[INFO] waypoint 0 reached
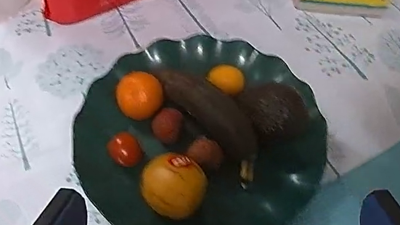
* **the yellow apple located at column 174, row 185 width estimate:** 5 cm
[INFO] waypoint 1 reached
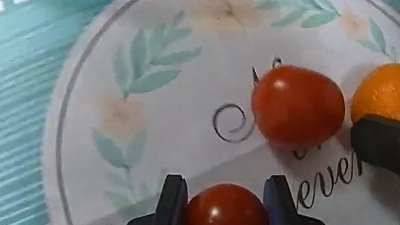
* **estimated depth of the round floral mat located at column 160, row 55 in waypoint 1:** 16 cm
